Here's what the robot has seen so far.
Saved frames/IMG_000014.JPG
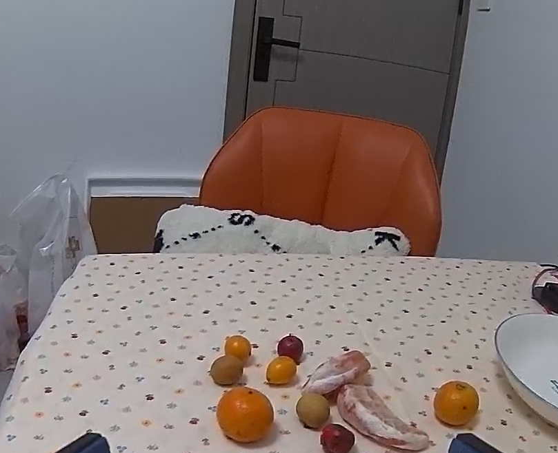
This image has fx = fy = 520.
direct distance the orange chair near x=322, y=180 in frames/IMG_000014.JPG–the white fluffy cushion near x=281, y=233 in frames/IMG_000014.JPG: 17.1 cm.
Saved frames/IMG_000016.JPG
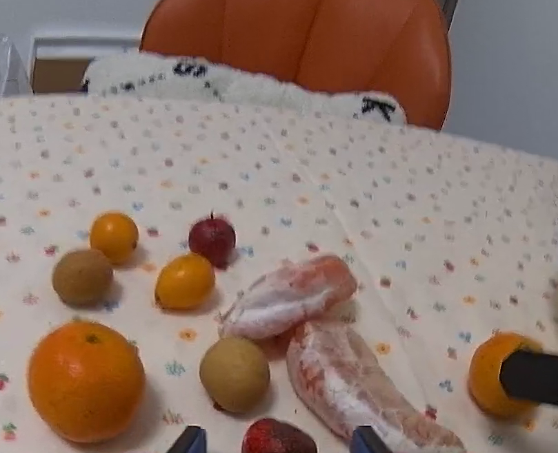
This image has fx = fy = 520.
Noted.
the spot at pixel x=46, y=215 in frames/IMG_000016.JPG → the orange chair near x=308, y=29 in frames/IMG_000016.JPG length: 63.7 cm.
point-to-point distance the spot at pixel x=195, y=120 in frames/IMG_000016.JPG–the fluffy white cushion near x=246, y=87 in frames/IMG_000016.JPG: 31.5 cm.
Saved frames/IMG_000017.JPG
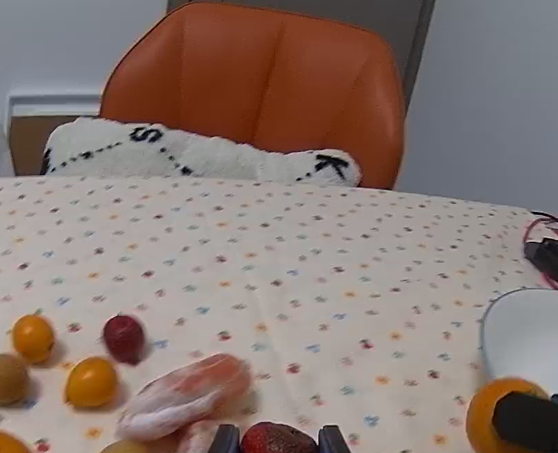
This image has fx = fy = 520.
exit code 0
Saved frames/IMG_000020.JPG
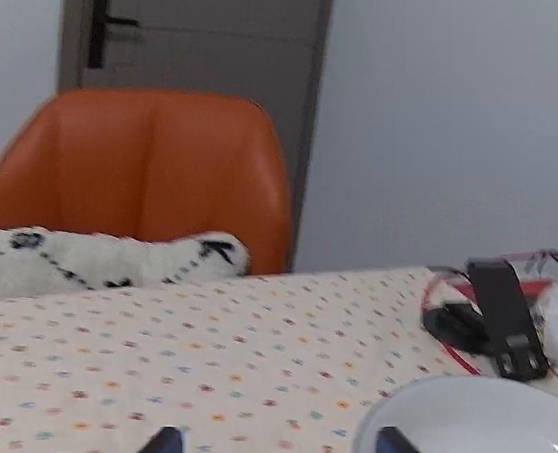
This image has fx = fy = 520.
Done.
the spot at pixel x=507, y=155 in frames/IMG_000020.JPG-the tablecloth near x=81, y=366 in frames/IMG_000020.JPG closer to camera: The tablecloth near x=81, y=366 in frames/IMG_000020.JPG.
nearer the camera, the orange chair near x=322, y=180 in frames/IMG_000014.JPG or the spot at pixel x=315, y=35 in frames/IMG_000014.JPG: The orange chair near x=322, y=180 in frames/IMG_000014.JPG.
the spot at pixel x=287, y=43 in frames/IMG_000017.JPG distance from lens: 81.5 cm.
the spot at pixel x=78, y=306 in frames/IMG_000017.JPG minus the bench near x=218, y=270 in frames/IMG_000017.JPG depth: -6.3 cm.
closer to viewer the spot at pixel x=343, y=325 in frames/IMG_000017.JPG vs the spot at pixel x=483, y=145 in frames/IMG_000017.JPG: The spot at pixel x=343, y=325 in frames/IMG_000017.JPG.
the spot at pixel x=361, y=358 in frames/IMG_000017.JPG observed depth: 29.8 cm.
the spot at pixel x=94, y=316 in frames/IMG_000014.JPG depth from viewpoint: 50.6 cm.
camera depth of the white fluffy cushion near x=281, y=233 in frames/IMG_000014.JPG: 95.8 cm.
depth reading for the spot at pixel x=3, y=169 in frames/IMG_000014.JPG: 171.7 cm.
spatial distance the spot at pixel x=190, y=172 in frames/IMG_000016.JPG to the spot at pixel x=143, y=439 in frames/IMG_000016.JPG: 21.1 cm.
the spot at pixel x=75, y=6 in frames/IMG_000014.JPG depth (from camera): 159.1 cm.
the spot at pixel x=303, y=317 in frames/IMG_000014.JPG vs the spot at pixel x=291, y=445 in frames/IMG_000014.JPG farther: The spot at pixel x=303, y=317 in frames/IMG_000014.JPG.
